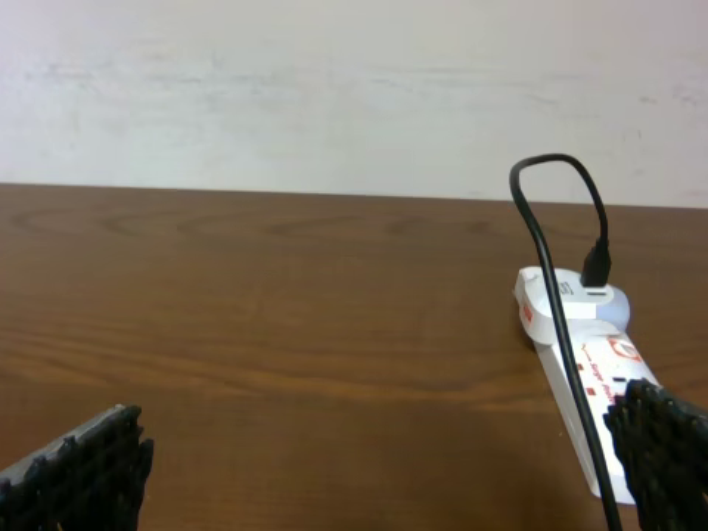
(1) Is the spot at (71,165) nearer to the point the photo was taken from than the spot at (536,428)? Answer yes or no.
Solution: No
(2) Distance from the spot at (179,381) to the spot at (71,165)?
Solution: Around 44.1 cm
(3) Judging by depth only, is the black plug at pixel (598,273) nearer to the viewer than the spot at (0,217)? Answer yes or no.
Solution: Yes
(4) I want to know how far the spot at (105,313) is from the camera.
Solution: Around 39.8 cm
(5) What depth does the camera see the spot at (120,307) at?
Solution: Around 40.4 cm
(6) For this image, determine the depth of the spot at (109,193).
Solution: Around 61.4 cm
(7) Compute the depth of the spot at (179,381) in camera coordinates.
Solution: Around 33.1 cm
